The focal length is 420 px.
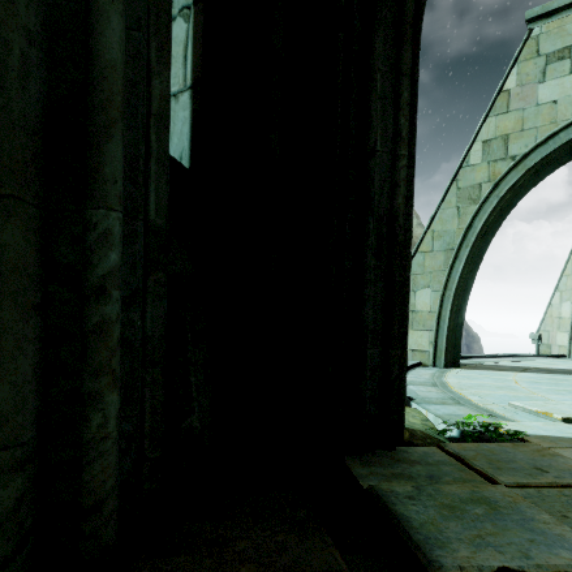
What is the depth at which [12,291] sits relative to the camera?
1.08 metres

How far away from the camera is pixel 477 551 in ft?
5.20

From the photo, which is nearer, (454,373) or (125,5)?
(125,5)

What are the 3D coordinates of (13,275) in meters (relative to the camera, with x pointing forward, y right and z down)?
(1.08, -0.72, -0.02)

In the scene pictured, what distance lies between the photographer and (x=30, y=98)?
1185mm

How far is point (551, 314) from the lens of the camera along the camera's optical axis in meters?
13.1

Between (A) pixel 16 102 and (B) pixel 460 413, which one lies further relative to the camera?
(B) pixel 460 413

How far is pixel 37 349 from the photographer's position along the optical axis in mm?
1180

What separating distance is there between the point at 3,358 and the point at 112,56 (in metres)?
0.93

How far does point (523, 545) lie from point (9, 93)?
2.37m

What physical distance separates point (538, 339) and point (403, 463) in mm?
12918

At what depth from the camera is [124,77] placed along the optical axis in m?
1.35

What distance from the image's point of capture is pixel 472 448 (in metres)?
2.97

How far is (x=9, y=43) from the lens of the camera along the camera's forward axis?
1.12 meters

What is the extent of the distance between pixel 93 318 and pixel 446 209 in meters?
8.69

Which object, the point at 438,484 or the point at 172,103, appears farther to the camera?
the point at 172,103

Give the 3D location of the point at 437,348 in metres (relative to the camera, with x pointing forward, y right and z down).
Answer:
(8.63, 3.10, 1.36)

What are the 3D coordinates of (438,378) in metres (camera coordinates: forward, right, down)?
(6.99, 2.55, 1.61)

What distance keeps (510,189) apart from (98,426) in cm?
869

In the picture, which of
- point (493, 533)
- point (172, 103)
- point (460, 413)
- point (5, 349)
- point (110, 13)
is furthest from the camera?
point (460, 413)

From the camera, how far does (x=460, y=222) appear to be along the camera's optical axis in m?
8.66

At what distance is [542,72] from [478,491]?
329 inches

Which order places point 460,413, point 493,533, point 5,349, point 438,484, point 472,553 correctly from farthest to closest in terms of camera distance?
1. point 460,413
2. point 438,484
3. point 493,533
4. point 472,553
5. point 5,349
